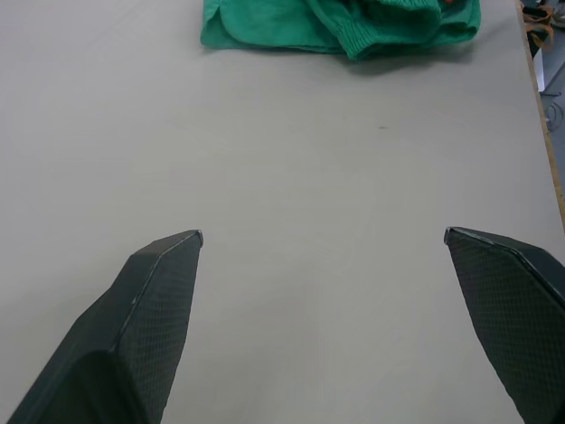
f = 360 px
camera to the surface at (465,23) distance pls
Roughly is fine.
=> About 29cm
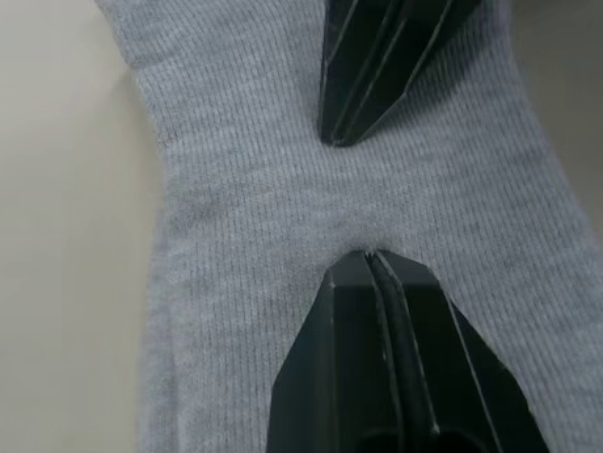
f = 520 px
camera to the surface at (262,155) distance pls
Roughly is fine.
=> About 10cm
